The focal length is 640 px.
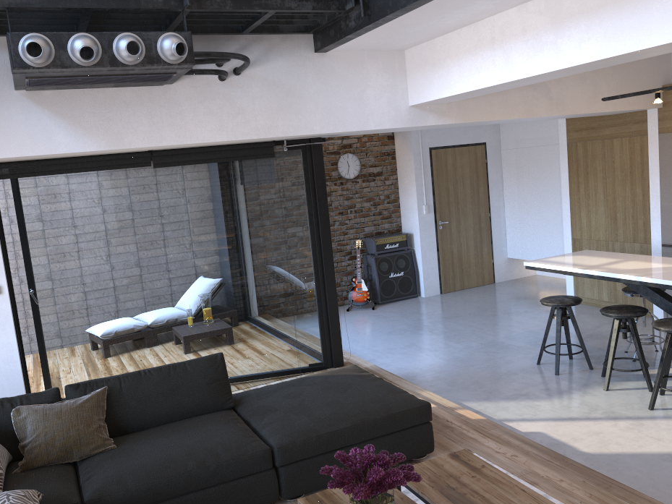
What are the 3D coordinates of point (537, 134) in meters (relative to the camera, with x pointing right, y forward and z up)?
(2.80, 8.96, 1.63)

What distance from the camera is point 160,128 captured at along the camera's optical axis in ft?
14.6

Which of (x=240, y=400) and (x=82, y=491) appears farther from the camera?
(x=240, y=400)

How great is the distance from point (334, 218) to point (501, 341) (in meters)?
3.23

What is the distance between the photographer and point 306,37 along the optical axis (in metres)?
4.87

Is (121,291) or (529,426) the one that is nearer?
(529,426)

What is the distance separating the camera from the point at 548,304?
18.6 feet

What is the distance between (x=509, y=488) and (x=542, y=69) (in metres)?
2.50

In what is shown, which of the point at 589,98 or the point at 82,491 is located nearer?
the point at 82,491

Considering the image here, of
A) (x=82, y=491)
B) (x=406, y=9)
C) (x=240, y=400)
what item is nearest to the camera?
(x=82, y=491)

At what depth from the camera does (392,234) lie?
30.5 ft

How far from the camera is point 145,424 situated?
3.76 metres

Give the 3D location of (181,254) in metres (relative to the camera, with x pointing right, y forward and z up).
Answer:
(-1.32, 5.48, -0.02)

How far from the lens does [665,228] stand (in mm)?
6782

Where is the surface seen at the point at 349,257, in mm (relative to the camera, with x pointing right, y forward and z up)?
(186, 9225, -73)

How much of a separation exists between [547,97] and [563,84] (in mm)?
231

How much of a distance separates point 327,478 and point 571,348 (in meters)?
3.31

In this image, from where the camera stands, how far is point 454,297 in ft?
29.8

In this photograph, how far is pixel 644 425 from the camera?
14.7 ft

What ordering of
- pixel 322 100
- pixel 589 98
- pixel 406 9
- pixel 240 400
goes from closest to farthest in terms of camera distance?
pixel 406 9 → pixel 240 400 → pixel 322 100 → pixel 589 98

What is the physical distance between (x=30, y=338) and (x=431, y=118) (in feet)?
17.4

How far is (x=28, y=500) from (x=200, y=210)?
3.04 metres

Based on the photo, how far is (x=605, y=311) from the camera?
17.0 ft
